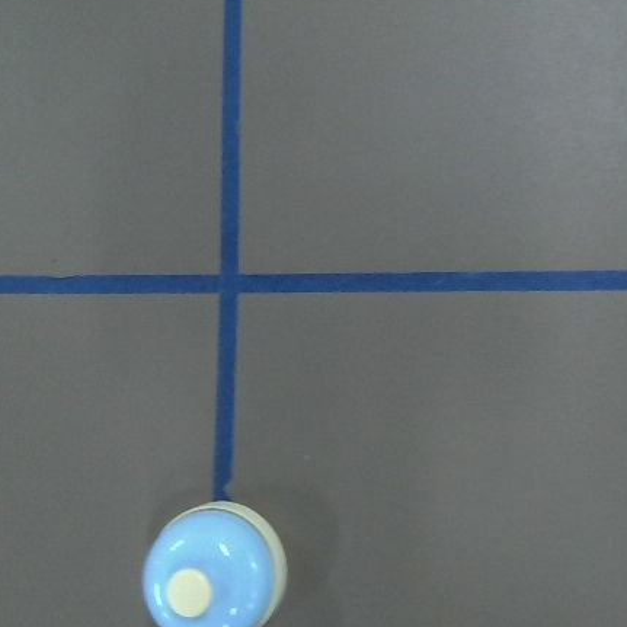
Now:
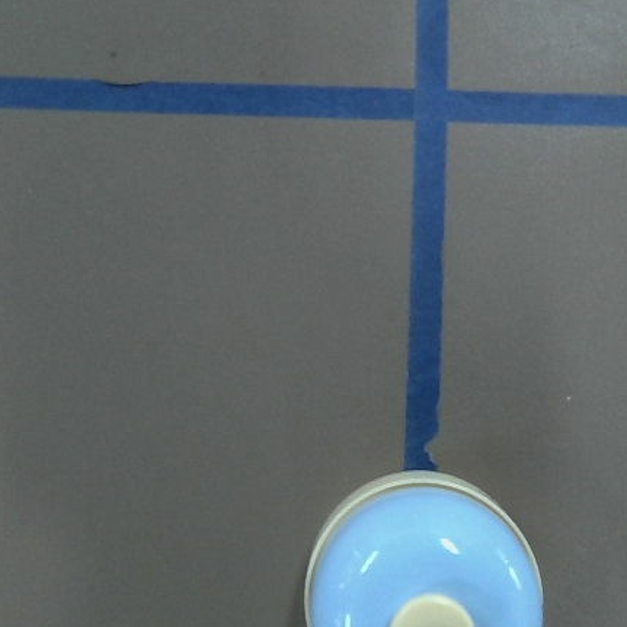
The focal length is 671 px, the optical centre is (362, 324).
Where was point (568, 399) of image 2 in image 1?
[307, 459]
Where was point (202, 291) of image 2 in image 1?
[101, 397]
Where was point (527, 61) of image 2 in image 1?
[284, 255]
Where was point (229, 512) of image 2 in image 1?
[114, 527]
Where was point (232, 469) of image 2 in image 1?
[116, 501]
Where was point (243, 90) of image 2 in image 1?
[124, 279]
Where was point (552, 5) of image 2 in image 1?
[299, 220]
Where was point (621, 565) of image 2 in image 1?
[337, 560]
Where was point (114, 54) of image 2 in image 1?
[54, 260]
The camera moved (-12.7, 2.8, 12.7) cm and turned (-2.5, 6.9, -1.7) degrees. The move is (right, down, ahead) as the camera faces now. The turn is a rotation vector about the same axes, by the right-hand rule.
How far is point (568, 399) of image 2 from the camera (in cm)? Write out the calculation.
In image 1: (307, 459)
Lens distortion: small
Without the rotation = (307, 459) rotated by (2.5, -6.9, 1.7) degrees = (222, 428)
Shift in x = 222 − 568 = -346 px
Pixels from centre = 222 − 362 = -140 px
Depth = (focal length × move right − pixels from centre × move ahead) / shift = (671 × (-12.7) − (-140) × 12.7) / (-346) = (-8521.7 − (-1778)) / (-346) = -6743.7 / (-346) = 19.5 cm
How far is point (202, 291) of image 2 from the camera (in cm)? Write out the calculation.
In image 1: (101, 397)
Lens distortion: small
Without the rotation = (101, 397) rotated by (2.5, -6.9, 1.7) degrees = (2, 361)
Shift in x = 2 − 202 = -200 px
Pixels from centre = 2 − 362 = -360 px
Depth = (focal length × move right − pixels from centre × move ahead) / shift = (671 × (-12.7) − (-360) × 12.7) / (-200) = (-8521.7 − (-4572)) / (-200) = -3949.7 / (-200) = 19.7 cm
